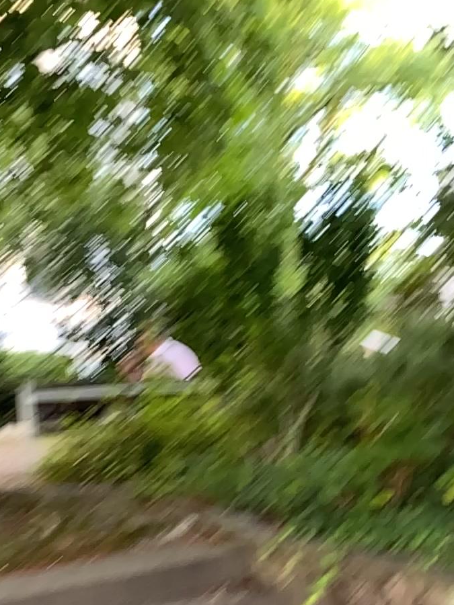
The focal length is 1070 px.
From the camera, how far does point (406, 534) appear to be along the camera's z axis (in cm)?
409

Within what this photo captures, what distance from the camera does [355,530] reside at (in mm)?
4275

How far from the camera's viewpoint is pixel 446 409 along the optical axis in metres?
4.65

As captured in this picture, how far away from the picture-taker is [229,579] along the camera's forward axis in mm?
4570

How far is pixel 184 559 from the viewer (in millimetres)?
4585
